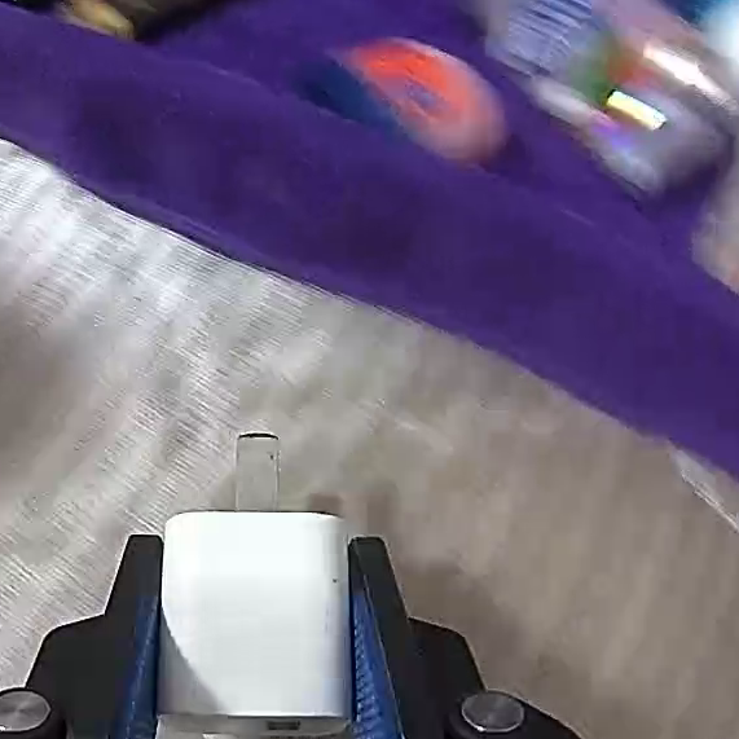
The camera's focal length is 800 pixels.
The white charger plug at (256, 621) lies at roughly 9.8 cm from the camera.
To fit around the white charger plug at (256, 621), the fingers should spread 2.5 cm.
